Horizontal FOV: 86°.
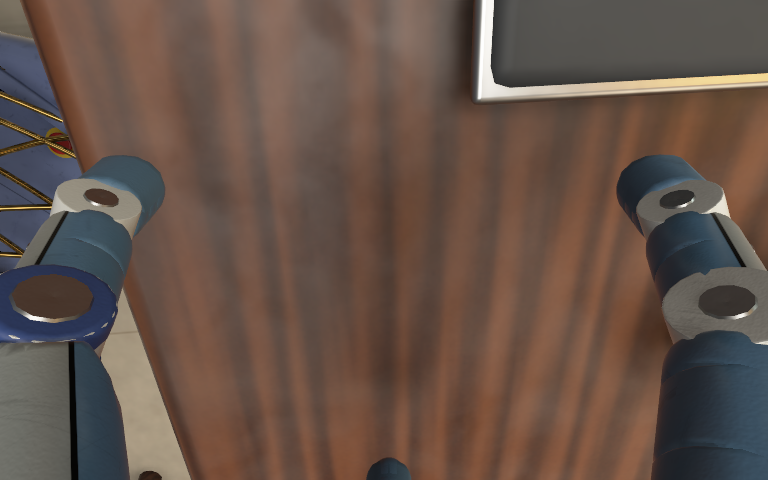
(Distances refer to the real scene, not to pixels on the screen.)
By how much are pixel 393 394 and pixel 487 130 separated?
0.436ft

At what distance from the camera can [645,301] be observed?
0.194 meters

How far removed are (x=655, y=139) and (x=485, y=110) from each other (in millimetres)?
70

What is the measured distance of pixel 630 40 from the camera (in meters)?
0.125

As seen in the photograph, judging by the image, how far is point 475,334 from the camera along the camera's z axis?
0.195m

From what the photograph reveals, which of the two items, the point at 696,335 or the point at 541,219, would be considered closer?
the point at 696,335

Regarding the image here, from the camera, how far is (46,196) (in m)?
0.625

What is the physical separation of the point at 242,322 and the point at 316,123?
9.3 centimetres

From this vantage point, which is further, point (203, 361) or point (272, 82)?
point (203, 361)

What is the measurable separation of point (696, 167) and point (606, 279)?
0.188 feet

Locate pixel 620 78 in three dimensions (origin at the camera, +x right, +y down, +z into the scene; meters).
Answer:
(0.075, -0.051, 0.131)

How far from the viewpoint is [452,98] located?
15.1cm

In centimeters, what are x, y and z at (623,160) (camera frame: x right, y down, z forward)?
(9.5, -3.1, 16.5)

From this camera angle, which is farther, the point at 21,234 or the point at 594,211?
the point at 21,234

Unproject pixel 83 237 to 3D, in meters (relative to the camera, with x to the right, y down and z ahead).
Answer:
(-0.058, 0.000, 0.080)

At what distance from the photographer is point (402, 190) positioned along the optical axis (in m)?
0.164

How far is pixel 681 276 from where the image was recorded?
0.245 ft

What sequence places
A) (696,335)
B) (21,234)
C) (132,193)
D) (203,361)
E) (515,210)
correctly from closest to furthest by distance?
(696,335) < (132,193) < (515,210) < (203,361) < (21,234)

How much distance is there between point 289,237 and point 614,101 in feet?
0.442

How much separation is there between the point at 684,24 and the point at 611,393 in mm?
174

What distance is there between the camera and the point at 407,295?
0.184 metres

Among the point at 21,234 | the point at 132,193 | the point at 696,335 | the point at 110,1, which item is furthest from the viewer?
the point at 21,234

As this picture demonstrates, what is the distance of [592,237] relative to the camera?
0.178m
